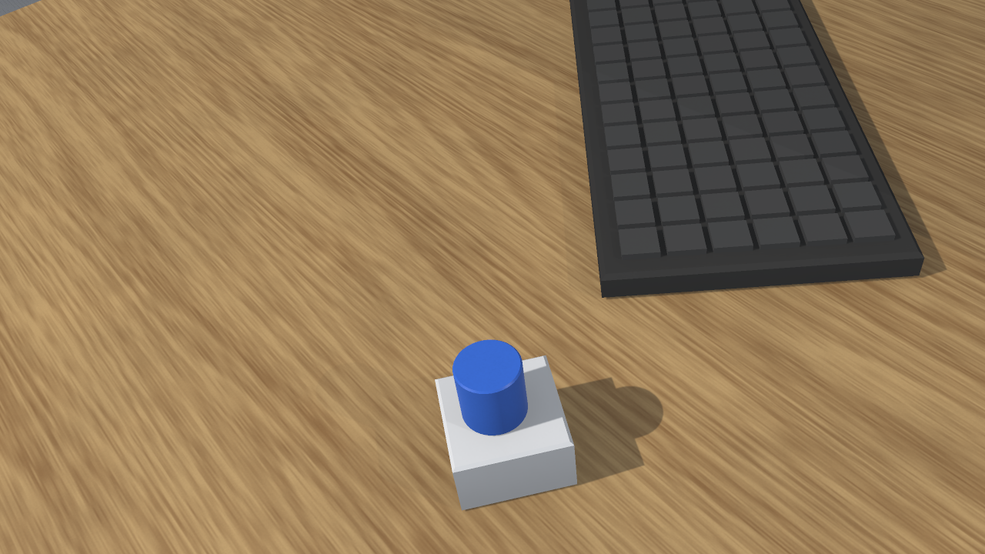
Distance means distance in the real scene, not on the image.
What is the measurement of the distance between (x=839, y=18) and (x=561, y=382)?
307 mm

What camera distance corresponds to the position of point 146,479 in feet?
1.137

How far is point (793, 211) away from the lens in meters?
0.393

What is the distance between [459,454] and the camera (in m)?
0.308

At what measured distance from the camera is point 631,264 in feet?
1.250

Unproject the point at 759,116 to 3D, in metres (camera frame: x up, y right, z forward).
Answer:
(0.078, 0.130, 0.444)

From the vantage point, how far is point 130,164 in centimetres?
49.9

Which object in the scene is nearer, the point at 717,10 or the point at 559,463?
the point at 559,463

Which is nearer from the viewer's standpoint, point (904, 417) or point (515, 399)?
point (515, 399)

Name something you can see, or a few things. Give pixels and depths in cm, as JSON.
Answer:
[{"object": "block", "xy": [513, 452], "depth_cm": 30.6}]

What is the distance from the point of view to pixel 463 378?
300mm

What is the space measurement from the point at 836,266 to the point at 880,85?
15.4 centimetres

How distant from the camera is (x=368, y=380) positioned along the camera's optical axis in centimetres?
37.0

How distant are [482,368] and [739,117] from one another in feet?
0.702

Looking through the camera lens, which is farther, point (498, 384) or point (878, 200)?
point (878, 200)

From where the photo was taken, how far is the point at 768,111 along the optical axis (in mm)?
444

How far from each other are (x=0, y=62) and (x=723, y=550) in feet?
1.802

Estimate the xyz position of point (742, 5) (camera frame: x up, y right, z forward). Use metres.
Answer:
(0.153, 0.141, 0.515)
